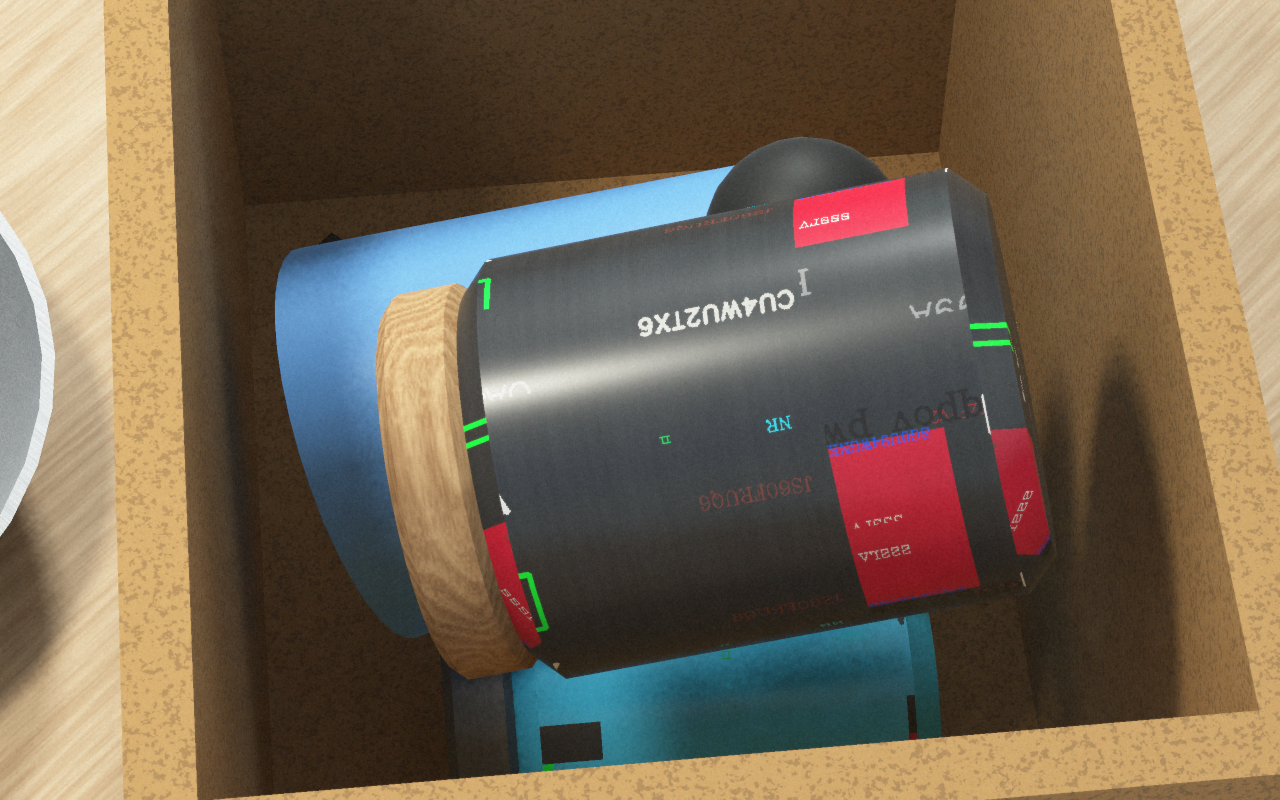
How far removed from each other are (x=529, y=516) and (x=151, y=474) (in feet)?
0.216

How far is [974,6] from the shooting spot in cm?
87.5

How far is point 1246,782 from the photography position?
24.40 inches

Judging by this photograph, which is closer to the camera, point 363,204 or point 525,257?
point 525,257

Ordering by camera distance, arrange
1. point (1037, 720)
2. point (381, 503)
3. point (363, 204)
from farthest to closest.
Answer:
point (363, 204), point (1037, 720), point (381, 503)

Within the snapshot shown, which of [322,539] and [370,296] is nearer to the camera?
[370,296]

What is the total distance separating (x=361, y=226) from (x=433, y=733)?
144mm

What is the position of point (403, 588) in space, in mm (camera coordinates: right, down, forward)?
(-49, 39, 779)

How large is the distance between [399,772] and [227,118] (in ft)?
0.530

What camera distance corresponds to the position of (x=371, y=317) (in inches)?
30.37

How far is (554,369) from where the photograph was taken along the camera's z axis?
0.659 metres

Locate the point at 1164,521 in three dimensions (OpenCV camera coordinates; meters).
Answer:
(0.097, 0.022, 0.694)

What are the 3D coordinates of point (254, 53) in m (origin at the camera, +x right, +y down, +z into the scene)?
(-0.092, -0.082, 0.895)

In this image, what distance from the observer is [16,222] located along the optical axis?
0.947m

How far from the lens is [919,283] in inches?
25.65

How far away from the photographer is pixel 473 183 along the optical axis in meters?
0.948

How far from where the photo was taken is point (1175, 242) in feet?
2.217

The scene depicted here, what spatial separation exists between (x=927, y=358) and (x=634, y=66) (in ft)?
0.922

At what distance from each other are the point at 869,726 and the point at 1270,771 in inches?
7.76

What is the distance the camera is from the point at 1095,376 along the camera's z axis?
754mm

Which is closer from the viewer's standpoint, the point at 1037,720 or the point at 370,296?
the point at 370,296

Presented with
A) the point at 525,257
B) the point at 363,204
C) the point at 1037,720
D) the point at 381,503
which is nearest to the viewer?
the point at 525,257

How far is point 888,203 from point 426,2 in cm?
24.5
